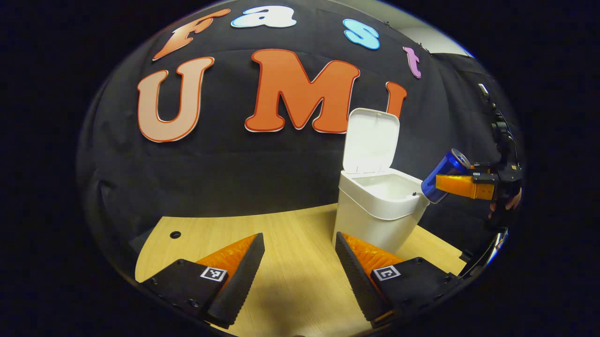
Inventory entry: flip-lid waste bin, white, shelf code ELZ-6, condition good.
- Tell me the distance from the camera to the spot at pixel x=286, y=92.
- 36.9 centimetres.
- What distance is the white desktop bin @ x=375, y=210 from the camera at?
- 24.0 centimetres.
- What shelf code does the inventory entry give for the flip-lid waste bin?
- The shelf code given is ELZ-6.
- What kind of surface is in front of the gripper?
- A light wooden tabletop
- Give the depth of the spot at pixel x=322, y=82 relative to the camera.
- 38.0 centimetres.
- Find the depth of the wooden table @ x=290, y=234.
- 49.3 centimetres.
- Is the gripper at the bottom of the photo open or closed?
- The gripper is open.
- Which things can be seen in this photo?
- In view are a white bin with its lid up, a blue can held by another gripper, a wooden table, a black curtain-like backdrop with colourful letters, and two orange and black gripper fingers.
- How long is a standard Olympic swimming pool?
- A standard Olympic swimming pool is 50 metres long.
